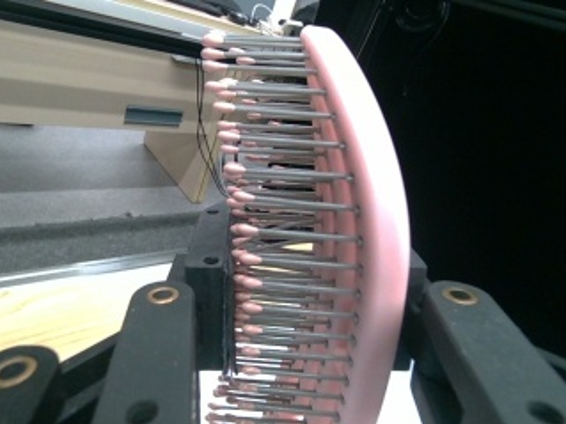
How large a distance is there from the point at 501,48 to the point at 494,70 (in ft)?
0.177

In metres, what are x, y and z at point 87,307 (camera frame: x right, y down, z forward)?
(-0.164, 0.081, 0.308)

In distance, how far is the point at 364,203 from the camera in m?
0.075

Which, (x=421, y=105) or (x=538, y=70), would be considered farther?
(x=421, y=105)

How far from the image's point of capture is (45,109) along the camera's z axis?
1.107m

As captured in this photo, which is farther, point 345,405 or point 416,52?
point 416,52

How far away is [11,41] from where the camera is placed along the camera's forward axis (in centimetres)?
96.0

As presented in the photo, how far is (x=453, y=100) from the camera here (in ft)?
3.946

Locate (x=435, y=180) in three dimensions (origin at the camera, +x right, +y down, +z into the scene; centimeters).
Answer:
(47.3, -10.0, 125.3)

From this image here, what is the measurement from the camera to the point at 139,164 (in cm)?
178.6

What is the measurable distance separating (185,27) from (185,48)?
328 mm

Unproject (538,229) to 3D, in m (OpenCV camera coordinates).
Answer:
(0.651, 0.046, 1.046)

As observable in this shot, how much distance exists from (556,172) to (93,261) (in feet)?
4.314

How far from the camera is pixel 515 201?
1084 mm

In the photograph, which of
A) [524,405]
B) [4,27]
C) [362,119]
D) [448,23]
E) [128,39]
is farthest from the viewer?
[448,23]

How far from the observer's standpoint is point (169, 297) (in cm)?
7.1

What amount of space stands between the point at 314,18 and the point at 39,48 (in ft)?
2.684

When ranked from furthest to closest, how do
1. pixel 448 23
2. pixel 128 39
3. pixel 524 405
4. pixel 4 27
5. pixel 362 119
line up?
pixel 448 23, pixel 4 27, pixel 128 39, pixel 362 119, pixel 524 405

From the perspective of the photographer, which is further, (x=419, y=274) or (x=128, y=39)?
(x=128, y=39)

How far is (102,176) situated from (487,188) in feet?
4.673

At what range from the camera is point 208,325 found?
8.3 centimetres

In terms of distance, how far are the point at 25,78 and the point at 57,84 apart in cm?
8.4

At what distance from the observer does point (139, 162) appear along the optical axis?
1.797 m
